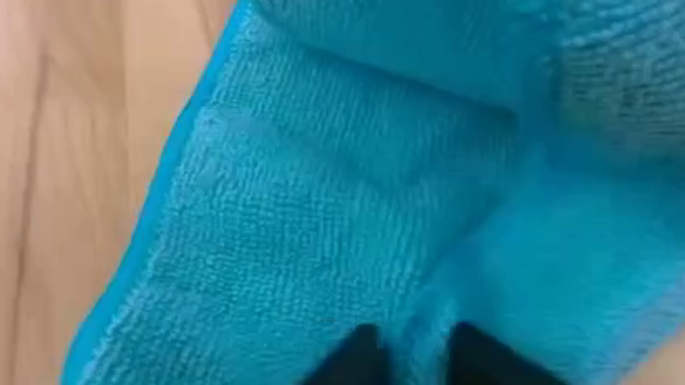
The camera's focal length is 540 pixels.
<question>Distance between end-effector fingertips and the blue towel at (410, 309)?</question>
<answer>0.7 cm</answer>
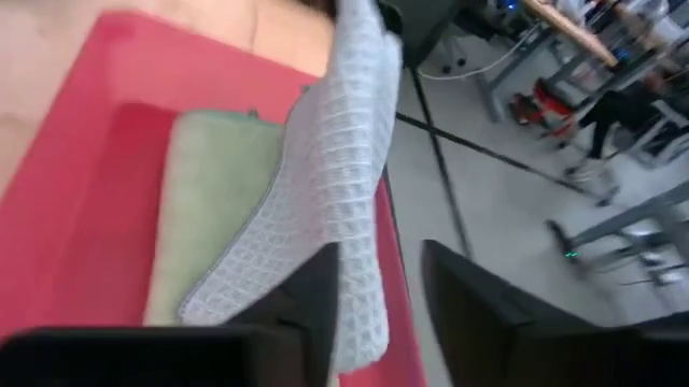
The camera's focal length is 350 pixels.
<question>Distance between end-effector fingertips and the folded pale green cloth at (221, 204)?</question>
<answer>11.7 cm</answer>
